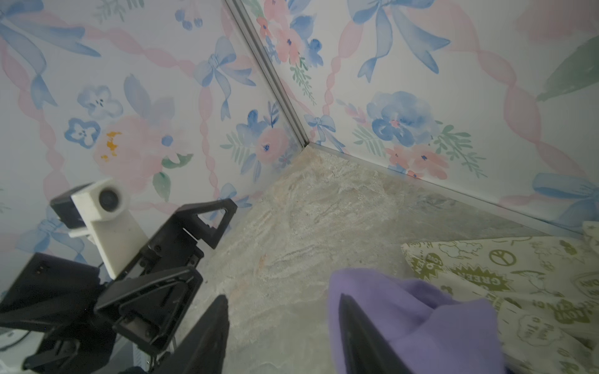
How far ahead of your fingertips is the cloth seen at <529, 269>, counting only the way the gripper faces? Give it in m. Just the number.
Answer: 0.170
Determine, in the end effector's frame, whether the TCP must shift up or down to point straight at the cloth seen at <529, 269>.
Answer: down
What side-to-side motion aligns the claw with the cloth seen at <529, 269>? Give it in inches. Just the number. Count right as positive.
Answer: +15.0
